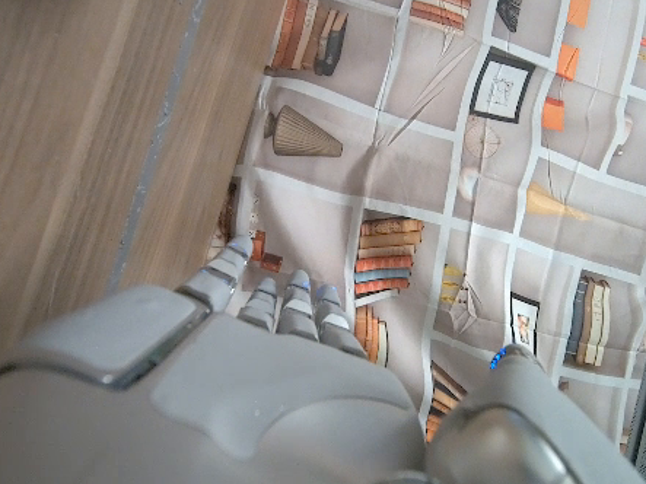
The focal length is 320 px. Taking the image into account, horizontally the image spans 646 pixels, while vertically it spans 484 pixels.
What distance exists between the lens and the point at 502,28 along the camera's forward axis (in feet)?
1.96

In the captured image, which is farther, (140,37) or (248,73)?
(248,73)

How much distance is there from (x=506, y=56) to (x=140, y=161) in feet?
2.08

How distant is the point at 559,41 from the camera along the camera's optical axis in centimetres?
61.0

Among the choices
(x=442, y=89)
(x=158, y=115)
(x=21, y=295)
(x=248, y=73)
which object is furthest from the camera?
(x=442, y=89)

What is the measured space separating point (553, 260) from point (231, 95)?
2.017ft

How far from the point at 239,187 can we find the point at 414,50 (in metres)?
0.38

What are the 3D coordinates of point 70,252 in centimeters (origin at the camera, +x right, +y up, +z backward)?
(-16.1, -0.7, -21.2)

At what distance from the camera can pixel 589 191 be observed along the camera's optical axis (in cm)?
60.6

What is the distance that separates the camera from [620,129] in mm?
611

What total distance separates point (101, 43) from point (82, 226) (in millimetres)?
102

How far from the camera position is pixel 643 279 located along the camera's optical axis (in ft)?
2.04

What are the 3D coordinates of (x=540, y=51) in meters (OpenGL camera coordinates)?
(0.402, 0.323, -0.604)

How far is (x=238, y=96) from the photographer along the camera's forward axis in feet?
1.51

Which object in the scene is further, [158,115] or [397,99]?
[397,99]

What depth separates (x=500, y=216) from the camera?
0.57 meters

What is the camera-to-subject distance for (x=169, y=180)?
324 millimetres

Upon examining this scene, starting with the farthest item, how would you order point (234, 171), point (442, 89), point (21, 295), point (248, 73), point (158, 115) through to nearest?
point (442, 89) > point (234, 171) > point (248, 73) > point (158, 115) > point (21, 295)

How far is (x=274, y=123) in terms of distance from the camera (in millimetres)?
547

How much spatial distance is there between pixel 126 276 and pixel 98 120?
0.435 ft

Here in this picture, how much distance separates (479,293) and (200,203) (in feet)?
1.52

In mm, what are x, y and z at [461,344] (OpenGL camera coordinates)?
(246, -170, -559)
